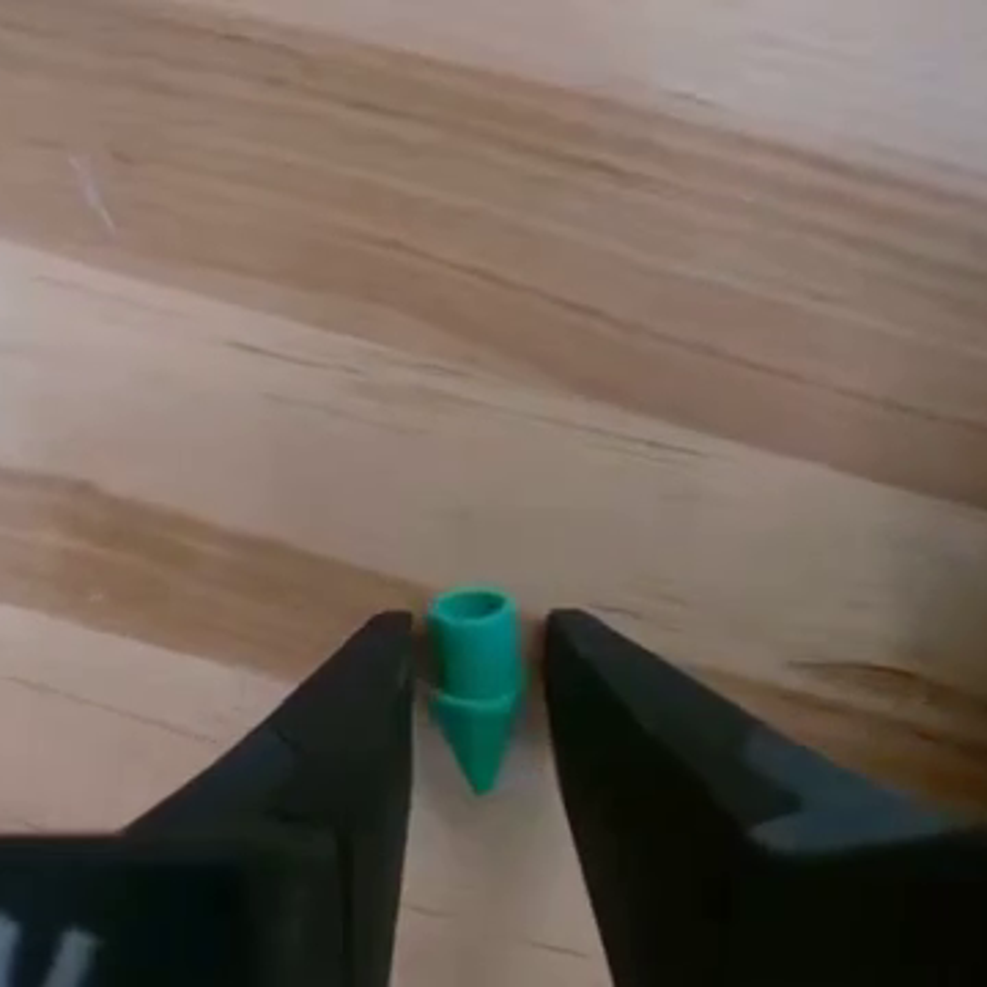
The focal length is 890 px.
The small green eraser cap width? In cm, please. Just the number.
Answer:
1.0
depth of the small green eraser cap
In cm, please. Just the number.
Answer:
9.8
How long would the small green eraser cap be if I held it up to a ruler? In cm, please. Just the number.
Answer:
2.4
